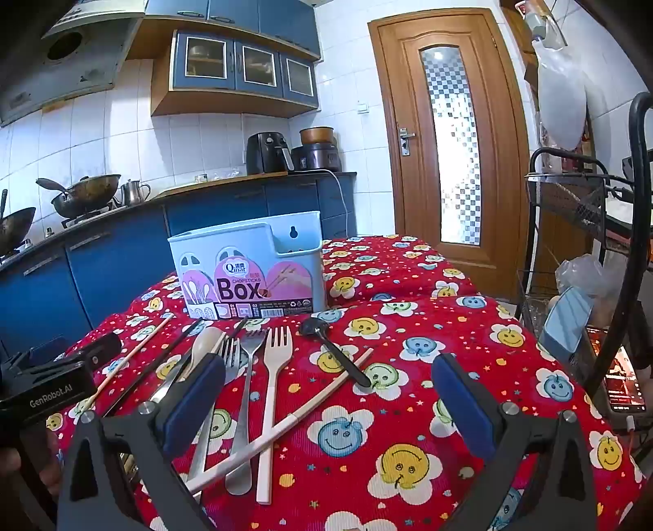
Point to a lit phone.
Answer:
[622, 380]

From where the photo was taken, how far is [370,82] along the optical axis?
1.227 meters

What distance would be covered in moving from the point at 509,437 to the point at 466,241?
5.081ft

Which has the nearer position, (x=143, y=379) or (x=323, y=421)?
(x=323, y=421)

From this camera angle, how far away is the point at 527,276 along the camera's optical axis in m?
0.425

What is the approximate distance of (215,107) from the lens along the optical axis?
1.089m

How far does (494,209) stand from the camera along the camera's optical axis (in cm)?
115.7

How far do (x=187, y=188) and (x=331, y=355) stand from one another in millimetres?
799

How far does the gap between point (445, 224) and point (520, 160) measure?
0.636 metres

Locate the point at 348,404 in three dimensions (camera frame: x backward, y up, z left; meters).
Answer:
(-0.150, -0.079, -0.014)

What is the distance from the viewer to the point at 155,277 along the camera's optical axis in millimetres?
697

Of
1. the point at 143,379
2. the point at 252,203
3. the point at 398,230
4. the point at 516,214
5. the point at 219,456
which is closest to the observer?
the point at 219,456

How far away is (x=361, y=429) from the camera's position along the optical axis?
12.9 centimetres

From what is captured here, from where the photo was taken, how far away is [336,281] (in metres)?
0.347

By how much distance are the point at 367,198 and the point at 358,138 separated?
422 mm

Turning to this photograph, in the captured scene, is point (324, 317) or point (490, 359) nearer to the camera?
point (490, 359)

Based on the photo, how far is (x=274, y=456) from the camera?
0.117 m

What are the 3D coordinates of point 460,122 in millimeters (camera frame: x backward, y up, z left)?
(-1068, 927, -767)
